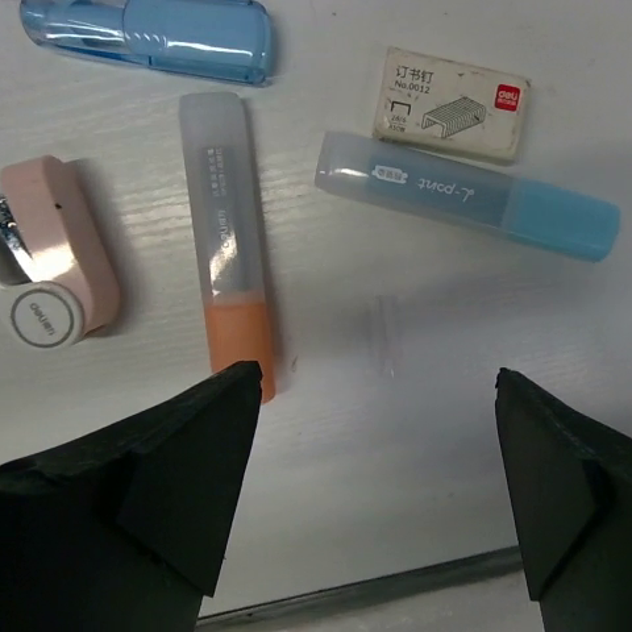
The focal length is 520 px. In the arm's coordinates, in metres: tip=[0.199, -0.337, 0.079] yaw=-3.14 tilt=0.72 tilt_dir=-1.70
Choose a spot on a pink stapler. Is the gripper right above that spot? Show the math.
Pink stapler: at (42, 266)
Where the gripper would land: (362, 333)
Offset right in the image ≈ -0.113 m
Offset up in the image ≈ 0.030 m
Image right, in the arm's axes = (cos(yaw), sin(yaw)) = (cos(-3.14), sin(-3.14)) = (-1.000, -0.002)
Image up, in the arm's axes = (-sin(yaw), cos(yaw)) = (0.002, -1.000)
Move = offset right * image right + offset up * image up = -0.113 * (-1.000, -0.002) + 0.030 * (0.002, -1.000) = (0.113, -0.030) m
Target = tip + move = (0.199, -0.337) + (0.113, -0.030) = (0.312, -0.367) m
Length of the move = sqrt(0.113^2 + (-0.030)^2) = 0.117 m
Lined up (within 0.02 m)? 0.117 >= 0.02, so no
